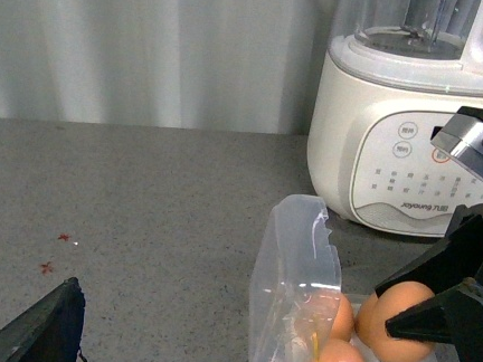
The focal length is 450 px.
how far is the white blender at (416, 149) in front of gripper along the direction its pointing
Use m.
0.304 meters

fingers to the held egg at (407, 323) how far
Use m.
0.207 meters

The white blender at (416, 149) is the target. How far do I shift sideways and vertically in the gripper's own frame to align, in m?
0.169 meters right / 0.095 meters down

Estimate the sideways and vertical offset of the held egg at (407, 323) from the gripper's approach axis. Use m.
0.103 meters right / 0.132 meters down

